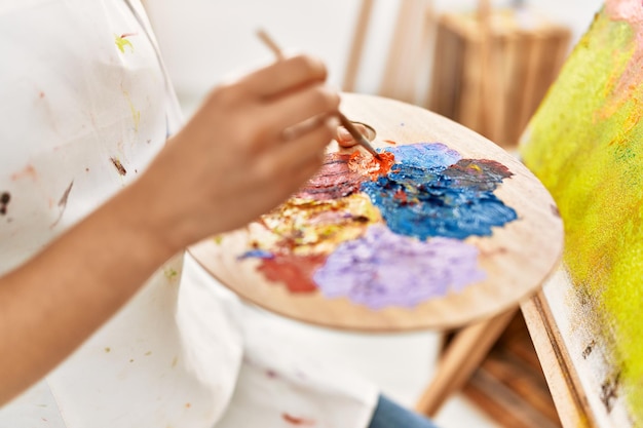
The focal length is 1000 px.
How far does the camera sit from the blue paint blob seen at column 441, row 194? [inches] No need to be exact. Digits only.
28
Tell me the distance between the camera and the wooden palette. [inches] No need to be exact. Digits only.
24
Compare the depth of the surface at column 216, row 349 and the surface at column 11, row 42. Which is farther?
surface at column 216, row 349
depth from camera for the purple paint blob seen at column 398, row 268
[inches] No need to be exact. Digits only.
25
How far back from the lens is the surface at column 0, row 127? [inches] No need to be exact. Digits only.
26
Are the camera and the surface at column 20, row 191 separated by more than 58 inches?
no
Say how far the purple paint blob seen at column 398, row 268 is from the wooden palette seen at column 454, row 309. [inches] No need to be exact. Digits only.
2
